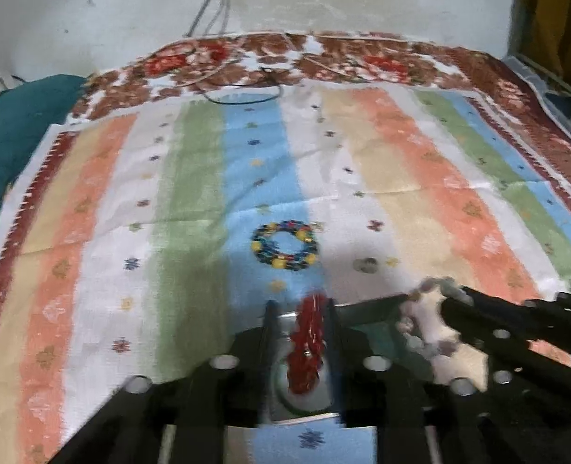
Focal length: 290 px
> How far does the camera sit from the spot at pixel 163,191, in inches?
16.7
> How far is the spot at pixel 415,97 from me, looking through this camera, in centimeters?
65.1
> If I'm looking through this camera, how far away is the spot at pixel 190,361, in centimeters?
26.0
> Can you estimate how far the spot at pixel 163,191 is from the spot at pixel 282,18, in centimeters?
74.0
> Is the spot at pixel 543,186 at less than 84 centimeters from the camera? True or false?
True.
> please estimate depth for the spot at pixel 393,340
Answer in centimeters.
26.2
